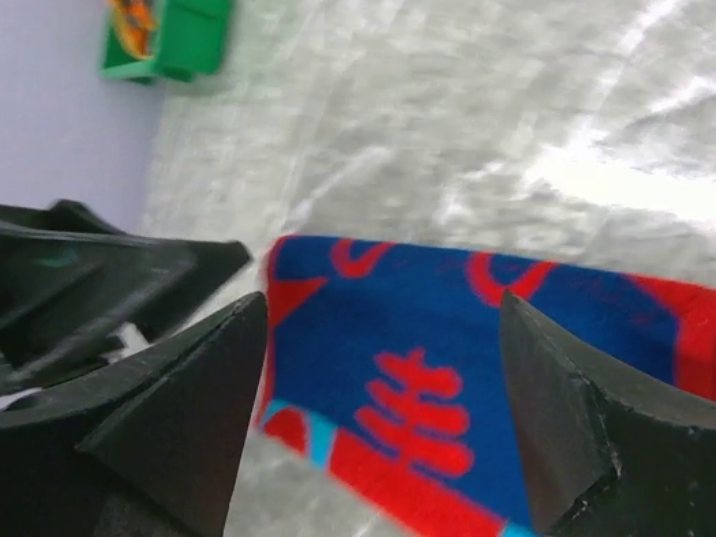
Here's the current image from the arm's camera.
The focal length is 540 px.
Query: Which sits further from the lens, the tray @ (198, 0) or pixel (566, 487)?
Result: the tray @ (198, 0)
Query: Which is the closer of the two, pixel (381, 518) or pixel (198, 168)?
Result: pixel (381, 518)
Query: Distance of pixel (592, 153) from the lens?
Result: 194 millimeters
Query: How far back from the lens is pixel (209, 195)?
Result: 505 millimeters
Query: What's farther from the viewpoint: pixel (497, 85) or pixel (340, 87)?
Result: pixel (340, 87)
